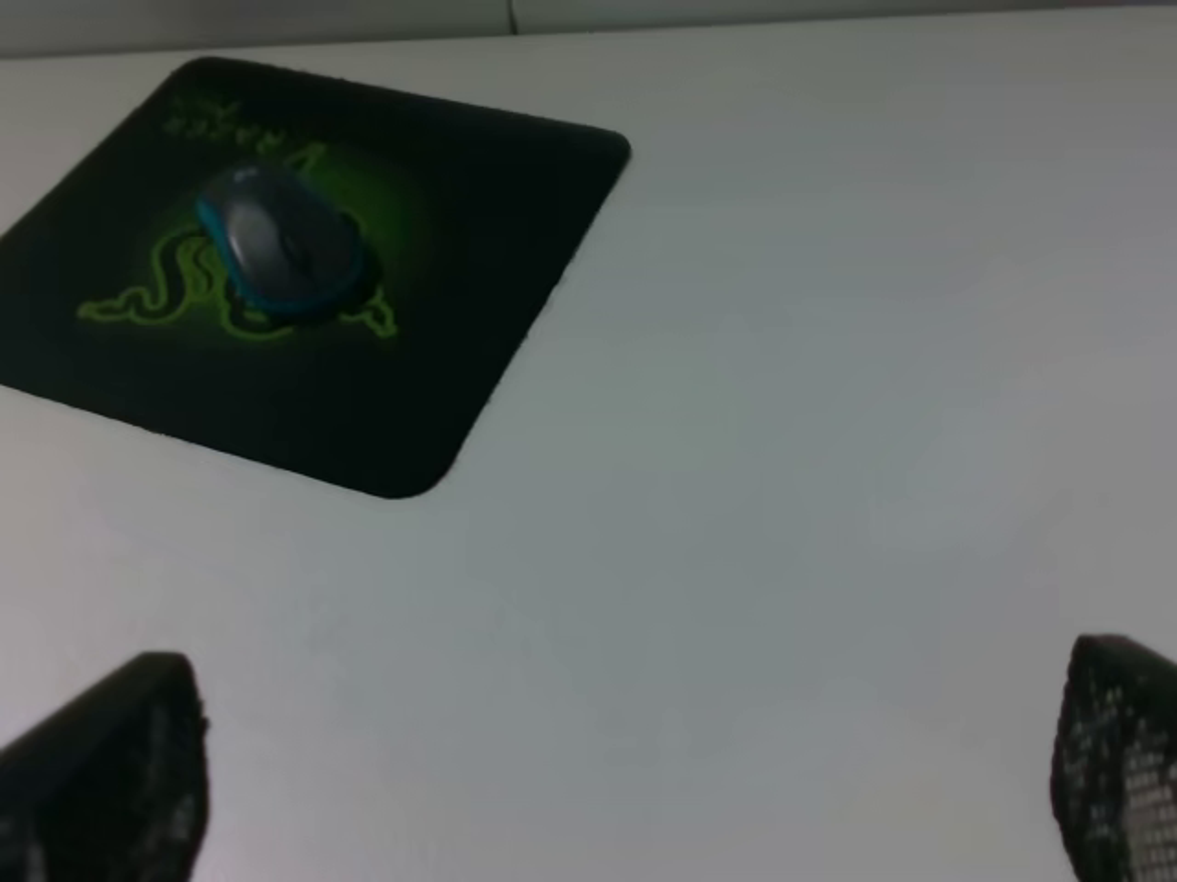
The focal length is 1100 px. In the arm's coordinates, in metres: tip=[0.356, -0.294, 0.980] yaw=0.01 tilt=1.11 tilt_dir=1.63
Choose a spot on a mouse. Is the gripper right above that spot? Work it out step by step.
Mouse: pixel (282, 237)
Where the gripper would land: below the picture
Gap right in the picture ≈ -0.153 m
Gap up in the picture ≈ 0.333 m
Picture right, in the arm's axes = (cos(yaw), sin(yaw)) = (cos(0.01), sin(0.01)) = (1.000, 0.010)
Picture up, in the arm's axes = (-sin(yaw), cos(yaw)) = (-0.010, 1.000)
Move = gap right × picture right + gap up × picture up = -0.153 × (1.000, 0.010) + 0.333 × (-0.010, 1.000) = (-0.156, 0.331) m
Target = tip + move = (0.356, -0.294) + (-0.156, 0.331) = (0.200, 0.037) m
Distance to move = √((-0.156)² + 0.331²) = 0.366 m
Lined up (within 0.02 m)? 0.366 ≥ 0.02, so no
